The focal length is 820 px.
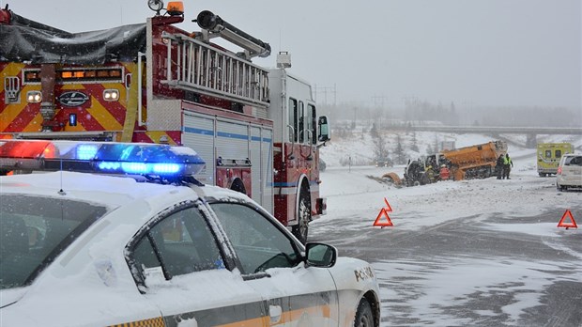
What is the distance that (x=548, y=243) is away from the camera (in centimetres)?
1631

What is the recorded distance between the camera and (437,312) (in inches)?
343

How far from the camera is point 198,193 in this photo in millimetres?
4098

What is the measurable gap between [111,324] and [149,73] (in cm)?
716

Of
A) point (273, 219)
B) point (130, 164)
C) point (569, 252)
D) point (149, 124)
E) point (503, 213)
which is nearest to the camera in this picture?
point (130, 164)

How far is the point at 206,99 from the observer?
11172 mm

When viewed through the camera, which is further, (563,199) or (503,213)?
(563,199)

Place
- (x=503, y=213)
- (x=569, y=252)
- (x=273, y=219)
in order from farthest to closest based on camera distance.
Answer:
(x=503, y=213), (x=569, y=252), (x=273, y=219)

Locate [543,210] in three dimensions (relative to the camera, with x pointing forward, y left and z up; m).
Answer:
(26.09, -7.98, -1.50)

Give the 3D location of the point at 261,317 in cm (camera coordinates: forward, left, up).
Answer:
(403, 14, -75)

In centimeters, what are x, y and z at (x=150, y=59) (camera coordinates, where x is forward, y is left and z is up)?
(988, 168, 124)

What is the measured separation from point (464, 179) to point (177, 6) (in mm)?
41621

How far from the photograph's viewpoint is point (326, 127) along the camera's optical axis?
16.9m

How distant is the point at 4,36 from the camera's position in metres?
10.6

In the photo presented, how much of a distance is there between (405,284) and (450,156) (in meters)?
41.0

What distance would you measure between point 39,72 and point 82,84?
0.60 m

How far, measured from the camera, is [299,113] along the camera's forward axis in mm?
15430

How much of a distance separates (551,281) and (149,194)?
862 cm

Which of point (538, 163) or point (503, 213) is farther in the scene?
point (538, 163)

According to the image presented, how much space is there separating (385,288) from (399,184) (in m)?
40.9

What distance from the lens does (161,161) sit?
4039 millimetres

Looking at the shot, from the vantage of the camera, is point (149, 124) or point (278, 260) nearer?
point (278, 260)

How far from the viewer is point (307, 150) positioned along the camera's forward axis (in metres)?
15.9
